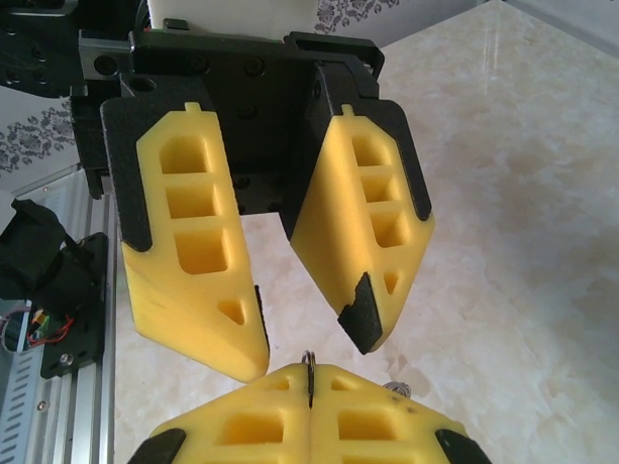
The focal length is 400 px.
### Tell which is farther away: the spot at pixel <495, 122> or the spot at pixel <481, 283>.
The spot at pixel <495, 122>, by depth.

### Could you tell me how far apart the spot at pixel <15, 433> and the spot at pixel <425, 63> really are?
Around 70.6 centimetres, point to point.

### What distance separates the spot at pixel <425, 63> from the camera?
Its depth is about 61.4 centimetres.

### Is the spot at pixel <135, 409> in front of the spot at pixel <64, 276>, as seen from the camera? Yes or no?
yes

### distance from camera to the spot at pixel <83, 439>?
It's roughly 38.0 centimetres from the lens.

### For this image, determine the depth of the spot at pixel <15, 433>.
Approximately 40.4 centimetres.

